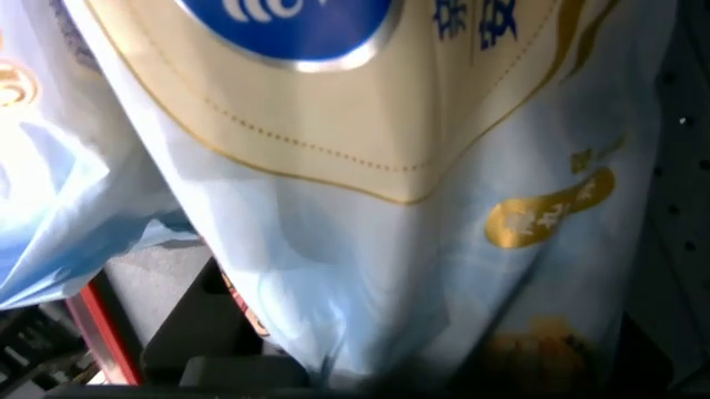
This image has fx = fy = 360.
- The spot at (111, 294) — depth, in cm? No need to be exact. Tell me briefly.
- The depth of the spot at (111, 294) is 17 cm.
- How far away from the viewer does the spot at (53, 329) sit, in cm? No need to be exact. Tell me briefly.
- The spot at (53, 329) is at a depth of 80 cm.
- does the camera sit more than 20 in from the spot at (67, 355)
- yes
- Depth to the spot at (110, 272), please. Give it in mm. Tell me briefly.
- The estimated depth of the spot at (110, 272) from the camera is 171 mm.
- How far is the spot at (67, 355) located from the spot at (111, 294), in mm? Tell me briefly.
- Going straight from the spot at (67, 355) to the spot at (111, 294) covers 880 mm.
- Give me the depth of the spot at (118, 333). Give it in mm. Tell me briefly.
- Looking through the camera, the spot at (118, 333) is about 172 mm away.
